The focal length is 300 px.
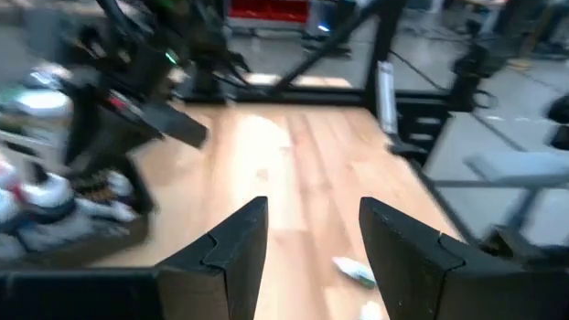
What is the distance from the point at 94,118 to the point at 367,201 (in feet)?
0.946

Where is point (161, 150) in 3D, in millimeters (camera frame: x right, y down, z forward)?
(-200, -15, 482)

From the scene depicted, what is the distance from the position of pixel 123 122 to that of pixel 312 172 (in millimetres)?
288

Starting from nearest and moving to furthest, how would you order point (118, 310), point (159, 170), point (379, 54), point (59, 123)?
1. point (118, 310)
2. point (59, 123)
3. point (159, 170)
4. point (379, 54)

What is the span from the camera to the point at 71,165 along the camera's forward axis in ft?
0.942

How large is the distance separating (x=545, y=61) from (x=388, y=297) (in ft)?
21.643

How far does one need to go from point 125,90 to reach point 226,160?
23.2 centimetres

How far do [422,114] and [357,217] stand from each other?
16.88 inches

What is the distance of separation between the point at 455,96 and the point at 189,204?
2.152 feet

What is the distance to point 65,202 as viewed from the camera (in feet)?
0.877

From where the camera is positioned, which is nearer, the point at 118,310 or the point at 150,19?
the point at 118,310

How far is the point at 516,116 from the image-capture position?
9.387 ft

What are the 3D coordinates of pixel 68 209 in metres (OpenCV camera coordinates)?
(-0.198, 0.046, 0.270)

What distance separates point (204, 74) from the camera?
2.008 ft

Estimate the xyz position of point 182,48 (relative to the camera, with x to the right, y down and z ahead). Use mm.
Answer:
(-95, -104, 275)

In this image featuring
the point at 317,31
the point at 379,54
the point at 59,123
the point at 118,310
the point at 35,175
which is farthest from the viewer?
the point at 317,31

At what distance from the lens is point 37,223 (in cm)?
26.4

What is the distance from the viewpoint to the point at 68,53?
0.208 meters

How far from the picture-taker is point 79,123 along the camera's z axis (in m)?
0.280

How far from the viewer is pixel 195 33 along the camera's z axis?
28.0cm

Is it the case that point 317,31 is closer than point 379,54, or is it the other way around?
point 379,54

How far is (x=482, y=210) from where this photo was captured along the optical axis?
1.678 meters

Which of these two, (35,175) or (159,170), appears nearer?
(35,175)
